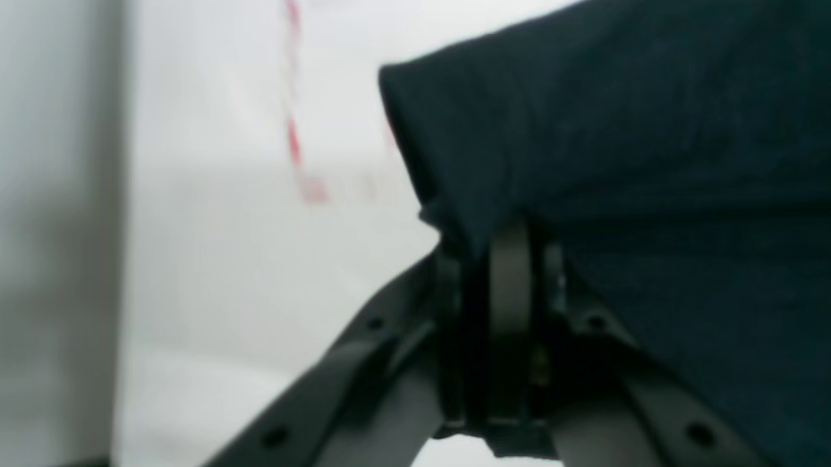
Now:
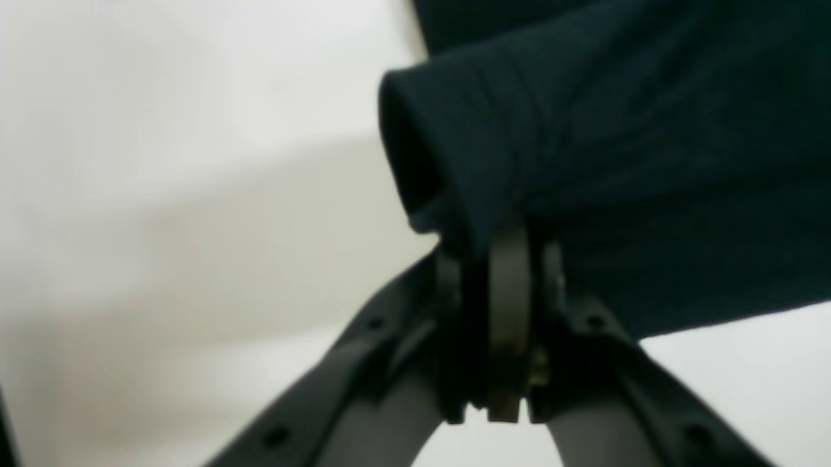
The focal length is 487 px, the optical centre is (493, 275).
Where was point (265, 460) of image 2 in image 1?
on the gripper
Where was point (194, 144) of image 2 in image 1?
[330, 304]
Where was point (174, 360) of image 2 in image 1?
out of view
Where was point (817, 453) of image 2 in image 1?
out of view
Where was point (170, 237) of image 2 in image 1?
[288, 373]
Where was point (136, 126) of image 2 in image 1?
[286, 279]
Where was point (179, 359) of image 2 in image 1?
out of view
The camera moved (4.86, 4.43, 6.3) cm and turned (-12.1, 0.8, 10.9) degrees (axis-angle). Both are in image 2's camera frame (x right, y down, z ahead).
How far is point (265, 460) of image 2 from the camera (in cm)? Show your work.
In image 1: it moves with the camera, so can't triangulate
Depth by eye ≈ 6.0 cm
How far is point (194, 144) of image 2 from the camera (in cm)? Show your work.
In image 1: (330, 304)
Lens distortion: small
Corrected for the turn = (330, 304) rotated by (12.1, -0.8, -10.9) degrees = (321, 233)
Parallax in x = 321 − 194 = 127 px
Pixels from centre = 321 − 493 = -172 px
Depth = (focal length × move right − pixels from centre × move ahead) / parallax = (487 × 4.86 − (-172) × 6.3) / 127 = (2366.82 − (-1083.6)) / 127 = 3450.42 / 127 = 27.2 cm
